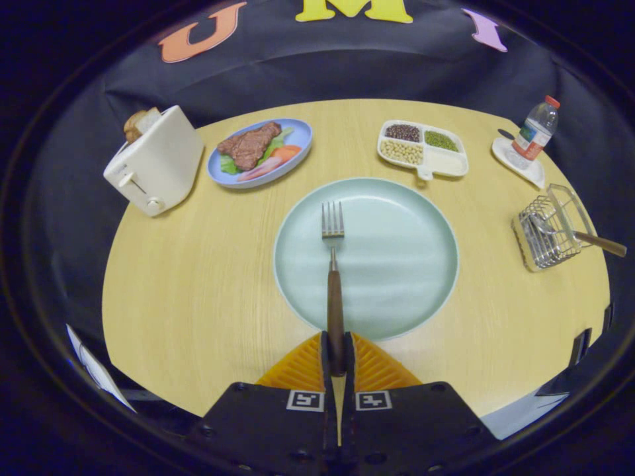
- nearer the camera, the pale green plate at x=378, y=258 or the fork at x=333, y=277: fork
- sensor-to-point x=442, y=96 distance (centimetres): 47.6
- point x=508, y=268 distance from viewpoint (centimetres): 19.6
- more distant of point x=353, y=194 / point x=270, y=303: point x=353, y=194
- point x=358, y=194 depth from viewpoint (centimetres): 27.2
- distance from camera to point x=464, y=163 (centimetres): 28.1
- estimated depth of point x=520, y=263 (centimetres): 19.3
